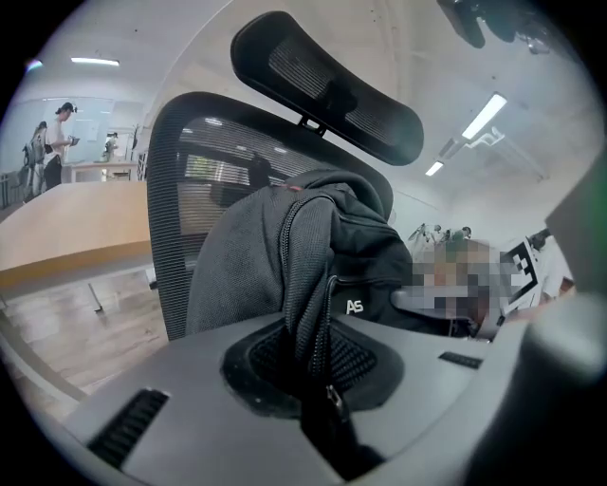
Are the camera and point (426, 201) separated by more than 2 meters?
Yes
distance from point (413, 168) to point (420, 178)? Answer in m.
0.47 meters
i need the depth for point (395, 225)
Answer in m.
4.97 meters
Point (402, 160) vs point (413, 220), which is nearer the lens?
Point (402, 160)
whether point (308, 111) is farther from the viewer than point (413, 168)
No
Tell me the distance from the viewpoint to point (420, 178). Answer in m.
4.28 meters
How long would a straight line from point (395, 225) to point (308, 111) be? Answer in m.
5.90 meters
